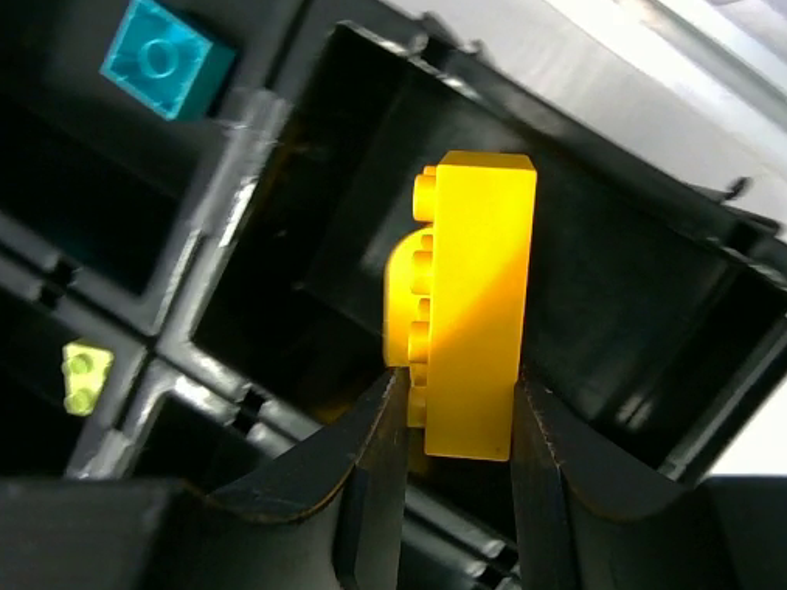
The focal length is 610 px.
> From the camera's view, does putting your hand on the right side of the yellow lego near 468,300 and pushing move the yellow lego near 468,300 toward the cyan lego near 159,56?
yes
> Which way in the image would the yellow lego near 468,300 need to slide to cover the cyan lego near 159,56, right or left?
left
